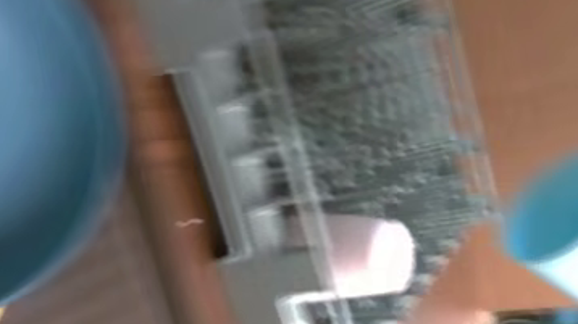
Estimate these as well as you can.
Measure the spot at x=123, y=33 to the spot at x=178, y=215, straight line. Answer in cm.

roughly 14.0 centimeters

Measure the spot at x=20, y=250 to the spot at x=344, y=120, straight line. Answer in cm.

roughly 37.8 centimeters

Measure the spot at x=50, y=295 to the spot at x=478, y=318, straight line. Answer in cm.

roughly 81.9 centimeters

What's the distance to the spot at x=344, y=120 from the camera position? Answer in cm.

roughly 58.7 centimeters

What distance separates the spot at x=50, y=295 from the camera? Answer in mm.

roughly 317 millimeters

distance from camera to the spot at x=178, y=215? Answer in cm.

roughly 40.8 centimeters

